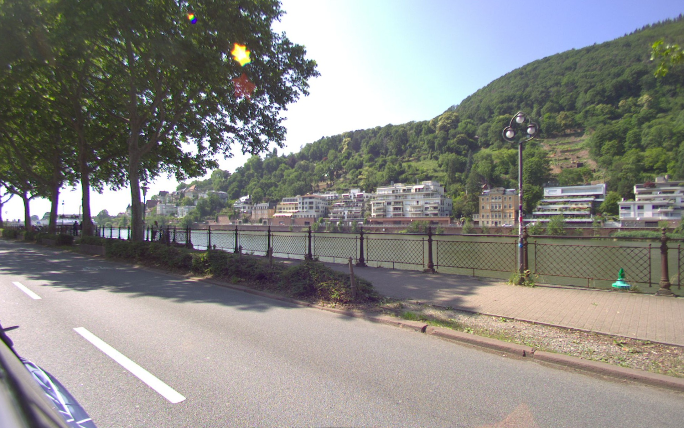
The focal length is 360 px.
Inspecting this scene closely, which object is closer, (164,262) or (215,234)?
(164,262)

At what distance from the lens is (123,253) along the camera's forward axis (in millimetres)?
14672

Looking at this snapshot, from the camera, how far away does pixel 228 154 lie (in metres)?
24.6

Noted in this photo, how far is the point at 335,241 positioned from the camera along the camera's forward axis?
1274cm

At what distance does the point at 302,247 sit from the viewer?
1376 cm

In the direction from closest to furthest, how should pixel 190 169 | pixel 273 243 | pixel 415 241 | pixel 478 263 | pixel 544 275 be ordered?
pixel 544 275 → pixel 478 263 → pixel 415 241 → pixel 273 243 → pixel 190 169

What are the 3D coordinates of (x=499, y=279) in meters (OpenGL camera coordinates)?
(4.11, -1.62, -8.97)

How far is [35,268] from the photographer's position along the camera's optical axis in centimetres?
1197

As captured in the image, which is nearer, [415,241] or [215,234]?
[415,241]

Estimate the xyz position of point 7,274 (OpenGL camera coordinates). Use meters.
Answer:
(-9.70, -1.75, -10.46)

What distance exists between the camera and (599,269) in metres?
7.57

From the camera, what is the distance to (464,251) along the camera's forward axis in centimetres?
959

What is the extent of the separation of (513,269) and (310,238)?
7.27 metres

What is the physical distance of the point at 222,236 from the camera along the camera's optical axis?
17580 millimetres

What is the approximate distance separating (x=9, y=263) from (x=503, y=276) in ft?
56.5

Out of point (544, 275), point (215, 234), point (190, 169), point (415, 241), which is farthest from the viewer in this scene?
point (190, 169)

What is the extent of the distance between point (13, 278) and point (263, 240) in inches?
319

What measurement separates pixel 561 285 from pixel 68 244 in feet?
88.1

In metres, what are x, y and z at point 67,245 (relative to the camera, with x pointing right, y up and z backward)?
(-17.30, -2.02, -22.82)

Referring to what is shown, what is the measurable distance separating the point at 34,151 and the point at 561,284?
43.3 m

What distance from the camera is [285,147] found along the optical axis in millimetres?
22488

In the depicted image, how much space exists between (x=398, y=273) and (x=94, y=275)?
9048 millimetres

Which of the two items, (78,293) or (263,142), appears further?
(263,142)
